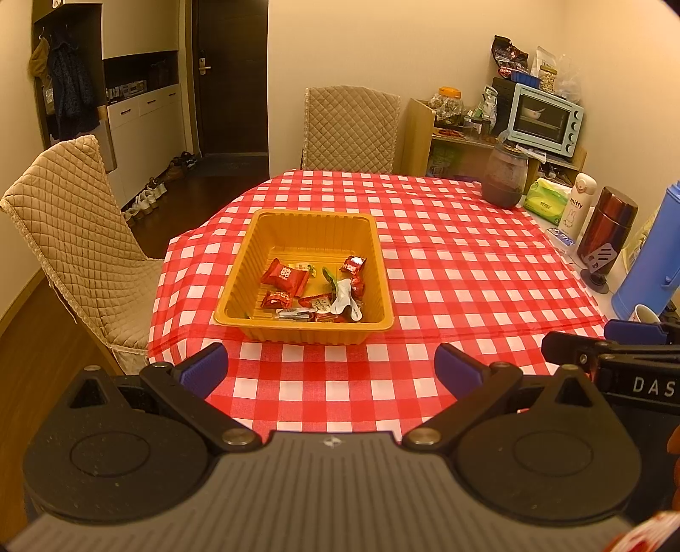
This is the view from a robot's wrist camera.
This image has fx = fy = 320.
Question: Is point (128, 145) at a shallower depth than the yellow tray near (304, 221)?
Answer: no

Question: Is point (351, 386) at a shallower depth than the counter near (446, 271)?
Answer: yes

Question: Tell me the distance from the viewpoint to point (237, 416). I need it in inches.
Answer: 12.7 inches

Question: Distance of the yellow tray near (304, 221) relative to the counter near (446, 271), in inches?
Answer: 10.8 inches

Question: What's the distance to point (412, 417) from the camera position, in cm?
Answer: 33.2 centimetres

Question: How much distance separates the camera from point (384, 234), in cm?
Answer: 63.9 centimetres

